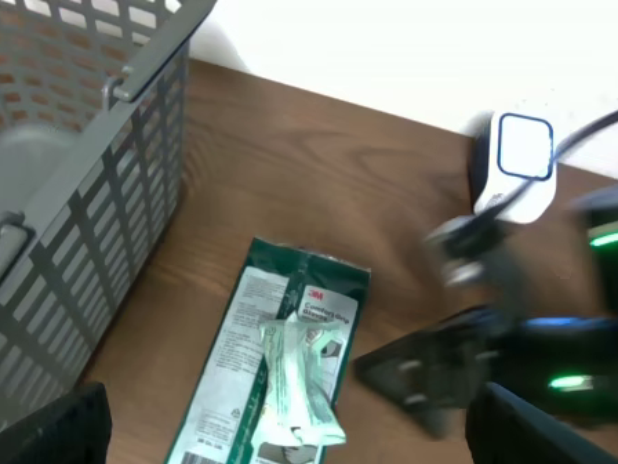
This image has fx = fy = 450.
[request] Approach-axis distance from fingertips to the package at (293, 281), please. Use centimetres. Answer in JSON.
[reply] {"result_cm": 36.0}
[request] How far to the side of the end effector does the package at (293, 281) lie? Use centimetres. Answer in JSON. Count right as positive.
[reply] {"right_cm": 0.8}
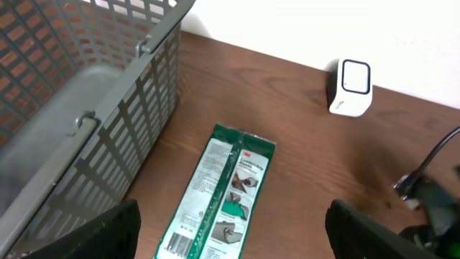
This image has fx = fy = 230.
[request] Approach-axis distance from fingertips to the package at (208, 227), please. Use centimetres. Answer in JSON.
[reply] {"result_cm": 22.0}
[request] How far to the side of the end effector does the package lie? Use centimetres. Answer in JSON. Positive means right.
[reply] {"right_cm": -4.0}
